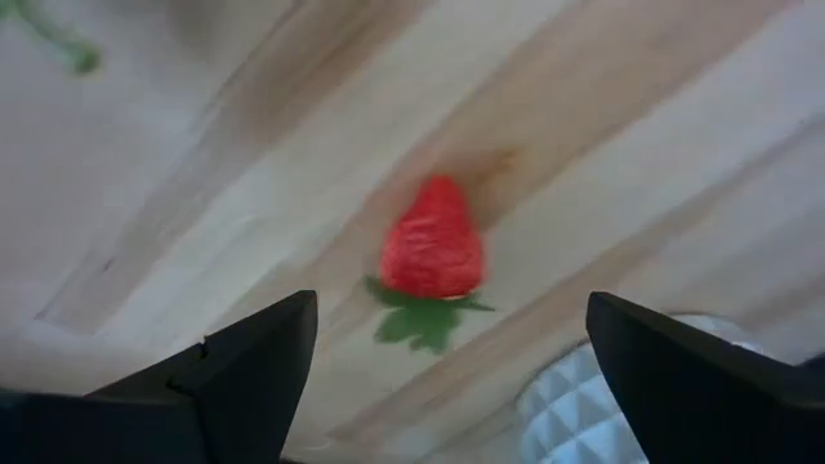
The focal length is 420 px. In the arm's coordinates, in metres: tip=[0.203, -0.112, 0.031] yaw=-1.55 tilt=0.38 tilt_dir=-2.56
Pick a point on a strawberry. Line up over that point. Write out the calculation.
Strawberry: pixel (435, 241)
Going straight down, the gripper lands at: (447, 288)
Error right in the picture ≈ -0.002 m
Error up in the picture ≈ 0.012 m
Picture right, in the arm's axes = (cos(yaw), sin(yaw)) = (cos(-1.55), sin(-1.55)) = (0.021, -1.000)
Picture up, in the arm's axes = (-sin(yaw), cos(yaw)) = (1.000, 0.021)
Move = error right × picture right + error up × picture up = -0.002 × (0.021, -1.000) + 0.012 × (1.000, 0.021) = (0.012, 0.002) m
Goal = tip + move = (0.203, -0.112) + (0.012, 0.002) = (0.215, -0.110) m
Length of the move = √(0.012² + 0.002²) = 0.012 m
Lined up before the move (within 0.02 m)? 0.012 < 0.02, so yes
